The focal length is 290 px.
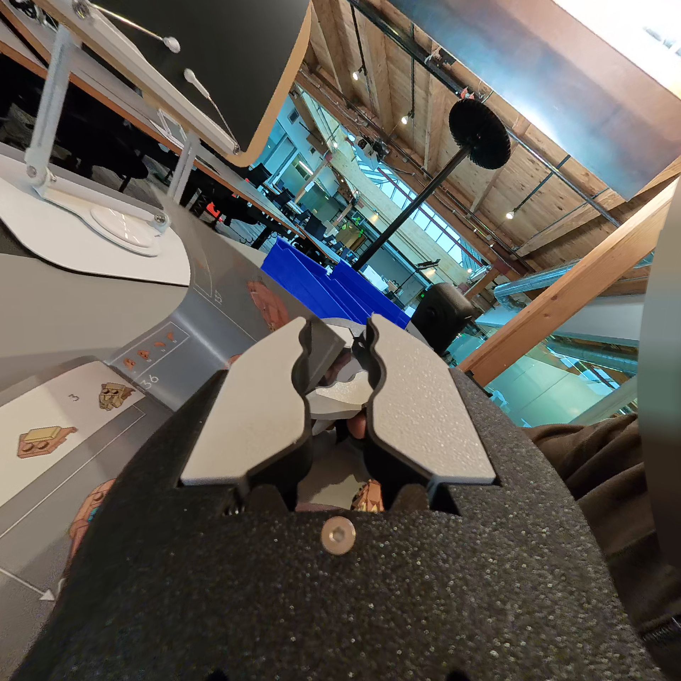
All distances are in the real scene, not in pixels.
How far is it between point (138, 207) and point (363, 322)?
452 millimetres

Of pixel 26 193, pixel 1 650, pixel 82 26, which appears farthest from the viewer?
pixel 26 193

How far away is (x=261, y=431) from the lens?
0.240 feet

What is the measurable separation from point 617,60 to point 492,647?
289.7cm

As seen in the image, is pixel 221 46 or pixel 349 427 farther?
pixel 221 46

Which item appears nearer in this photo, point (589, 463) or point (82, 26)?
point (82, 26)

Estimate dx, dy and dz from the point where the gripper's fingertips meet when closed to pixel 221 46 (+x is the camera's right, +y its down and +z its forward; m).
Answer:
(-0.133, -0.322, 0.178)

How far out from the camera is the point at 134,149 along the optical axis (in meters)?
1.68

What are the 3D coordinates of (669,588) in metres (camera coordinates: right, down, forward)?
(0.253, 0.191, 0.220)

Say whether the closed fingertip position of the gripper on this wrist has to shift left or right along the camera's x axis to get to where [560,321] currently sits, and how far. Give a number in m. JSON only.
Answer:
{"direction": "right", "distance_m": 1.310}

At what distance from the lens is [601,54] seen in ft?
5.67

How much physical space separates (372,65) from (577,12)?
3704 millimetres

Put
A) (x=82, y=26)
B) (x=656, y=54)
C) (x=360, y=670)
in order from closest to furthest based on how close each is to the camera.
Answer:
(x=360, y=670), (x=82, y=26), (x=656, y=54)

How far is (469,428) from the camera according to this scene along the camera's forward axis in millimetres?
73

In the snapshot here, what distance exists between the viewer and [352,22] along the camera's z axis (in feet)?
14.02

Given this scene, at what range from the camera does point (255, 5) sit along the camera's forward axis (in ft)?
1.09

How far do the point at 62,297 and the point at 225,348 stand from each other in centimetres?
12.5

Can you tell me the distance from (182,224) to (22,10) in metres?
2.00

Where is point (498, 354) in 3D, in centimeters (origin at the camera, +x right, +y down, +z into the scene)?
(99.2, 8.8, 178.9)

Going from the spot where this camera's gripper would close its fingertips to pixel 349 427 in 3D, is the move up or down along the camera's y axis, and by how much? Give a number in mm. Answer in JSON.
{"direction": "down", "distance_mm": 86}

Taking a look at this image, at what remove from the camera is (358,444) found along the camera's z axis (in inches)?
14.84

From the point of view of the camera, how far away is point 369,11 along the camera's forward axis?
10.509 ft

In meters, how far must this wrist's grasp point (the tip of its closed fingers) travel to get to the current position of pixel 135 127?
2.10

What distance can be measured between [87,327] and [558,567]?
283 millimetres

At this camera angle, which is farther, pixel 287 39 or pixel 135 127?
pixel 135 127

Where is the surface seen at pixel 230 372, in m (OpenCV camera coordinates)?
(-0.036, 0.010, 0.092)

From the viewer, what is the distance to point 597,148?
177.0cm
